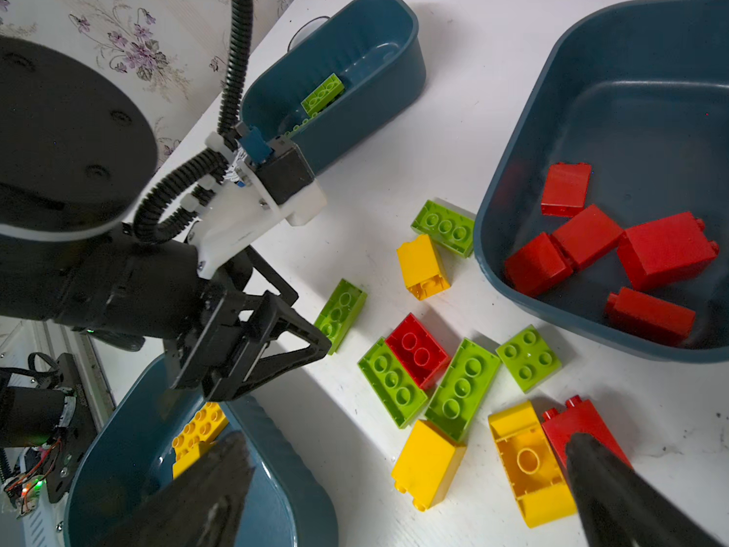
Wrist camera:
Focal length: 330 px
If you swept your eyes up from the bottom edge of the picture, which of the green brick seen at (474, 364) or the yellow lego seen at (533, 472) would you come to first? The yellow lego
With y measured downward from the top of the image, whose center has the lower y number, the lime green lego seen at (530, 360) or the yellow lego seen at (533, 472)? The lime green lego
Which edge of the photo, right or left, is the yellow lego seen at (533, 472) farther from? Left
